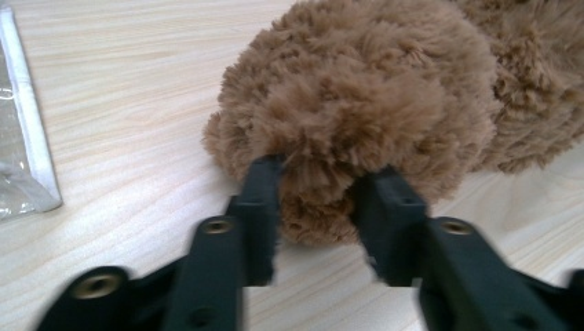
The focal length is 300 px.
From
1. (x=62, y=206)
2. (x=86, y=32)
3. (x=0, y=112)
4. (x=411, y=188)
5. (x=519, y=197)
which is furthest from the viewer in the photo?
(x=86, y=32)

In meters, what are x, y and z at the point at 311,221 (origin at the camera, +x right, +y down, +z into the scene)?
(0.007, 0.020, 0.111)

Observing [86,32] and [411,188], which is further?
[86,32]

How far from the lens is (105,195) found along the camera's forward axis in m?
0.178

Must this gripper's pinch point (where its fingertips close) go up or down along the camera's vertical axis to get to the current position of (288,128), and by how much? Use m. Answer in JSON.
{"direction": "up", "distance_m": 0.019}

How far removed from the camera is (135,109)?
0.215 metres

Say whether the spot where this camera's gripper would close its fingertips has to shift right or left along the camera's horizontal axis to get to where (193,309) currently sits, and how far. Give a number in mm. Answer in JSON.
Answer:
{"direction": "left", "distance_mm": 26}

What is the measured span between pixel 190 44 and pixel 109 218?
166mm

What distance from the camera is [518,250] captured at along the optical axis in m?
0.200

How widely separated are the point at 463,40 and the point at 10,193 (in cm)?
23.7

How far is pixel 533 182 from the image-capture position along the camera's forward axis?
0.236 meters

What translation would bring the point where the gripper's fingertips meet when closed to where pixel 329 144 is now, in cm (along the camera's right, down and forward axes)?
(0.2, -1.4, -2.3)

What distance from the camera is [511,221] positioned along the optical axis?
0.212 metres

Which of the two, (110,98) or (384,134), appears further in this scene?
(110,98)

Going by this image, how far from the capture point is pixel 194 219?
7.01 inches

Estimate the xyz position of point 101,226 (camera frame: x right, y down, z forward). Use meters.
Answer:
(-0.108, 0.034, 0.167)

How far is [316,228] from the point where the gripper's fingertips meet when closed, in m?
0.017

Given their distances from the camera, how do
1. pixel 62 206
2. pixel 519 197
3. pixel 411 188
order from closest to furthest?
pixel 411 188 < pixel 62 206 < pixel 519 197

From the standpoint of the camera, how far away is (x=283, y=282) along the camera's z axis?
6.58 inches

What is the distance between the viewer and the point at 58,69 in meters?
0.225

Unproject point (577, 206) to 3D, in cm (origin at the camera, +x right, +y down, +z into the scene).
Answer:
(22.1, 3.1, 23.0)

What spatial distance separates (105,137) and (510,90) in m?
0.244

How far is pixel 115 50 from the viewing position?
0.245 m

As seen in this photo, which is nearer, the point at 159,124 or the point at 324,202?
the point at 324,202

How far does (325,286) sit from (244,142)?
97 mm

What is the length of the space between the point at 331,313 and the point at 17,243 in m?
0.171

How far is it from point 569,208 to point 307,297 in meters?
0.217
